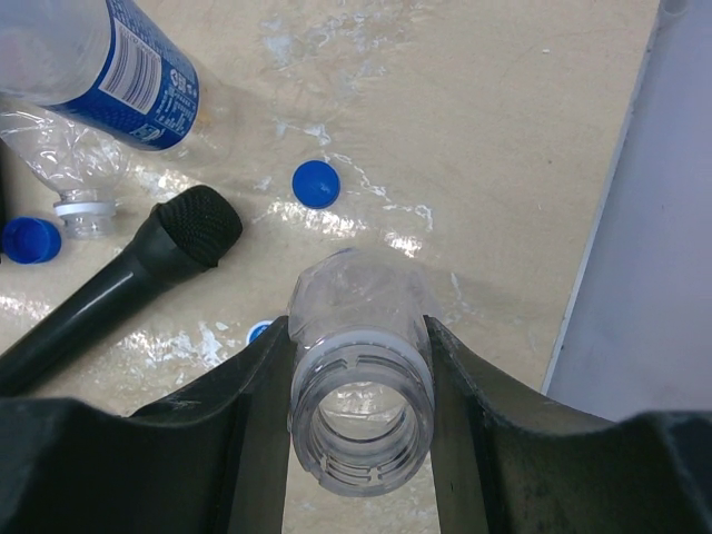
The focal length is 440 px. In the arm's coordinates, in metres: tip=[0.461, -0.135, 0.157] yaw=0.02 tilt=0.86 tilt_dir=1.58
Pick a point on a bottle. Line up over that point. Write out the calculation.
Bottle: at (345, 367)
Where the gripper would land: (360, 326)
Gap right in the picture ≈ -0.004 m
Gap up in the picture ≈ -0.006 m
Picture right, in the arm's axes = (cos(yaw), sin(yaw)) = (cos(0.02), sin(0.02)) = (1.000, 0.020)
Picture up, in the arm's axes = (-sin(yaw), cos(yaw)) = (-0.020, 1.000)
Move = gap right · picture right + gap up · picture up = -0.004 · (1.000, 0.020) + (-0.006) · (-0.020, 1.000) = (-0.004, -0.006) m
Target = tip + move = (0.461, -0.135) + (-0.004, -0.006) = (0.457, -0.141) m
Distance to move = √((-0.004)² + (-0.006)²) = 0.007 m
Lined up before moving (within 0.02 m)? 0.007 < 0.02, so yes
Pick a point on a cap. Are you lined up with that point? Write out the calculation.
Cap: at (315, 183)
Where the gripper would land: (360, 326)
Gap right in the picture ≈ -0.029 m
Gap up in the picture ≈ 0.073 m
Picture right, in the arm's axes = (cos(yaw), sin(yaw)) = (cos(0.02), sin(0.02)) = (1.000, 0.020)
Picture up, in the arm's axes = (-sin(yaw), cos(yaw)) = (-0.020, 1.000)
Move = gap right · picture right + gap up · picture up = -0.029 · (1.000, 0.020) + 0.073 · (-0.020, 1.000) = (-0.030, 0.072) m
Target = tip + move = (0.461, -0.135) + (-0.030, 0.072) = (0.431, -0.063) m
Distance to move = √((-0.030)² + 0.072²) = 0.078 m
Lined up (within 0.02 m)? 0.078 ≥ 0.02, so no
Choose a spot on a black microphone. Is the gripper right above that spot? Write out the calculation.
Black microphone: at (189, 233)
Where the gripper would land: (360, 326)
Gap right in the picture ≈ -0.096 m
Gap up in the picture ≈ 0.039 m
Picture right, in the arm's axes = (cos(yaw), sin(yaw)) = (cos(0.02), sin(0.02)) = (1.000, 0.020)
Picture up, in the arm's axes = (-sin(yaw), cos(yaw)) = (-0.020, 1.000)
Move = gap right · picture right + gap up · picture up = -0.096 · (1.000, 0.020) + 0.039 · (-0.020, 1.000) = (-0.097, 0.037) m
Target = tip + move = (0.461, -0.135) + (-0.097, 0.037) = (0.364, -0.098) m
Distance to move = √((-0.097)² + 0.037²) = 0.104 m
Lined up (within 0.02 m)? 0.104 ≥ 0.02, so no
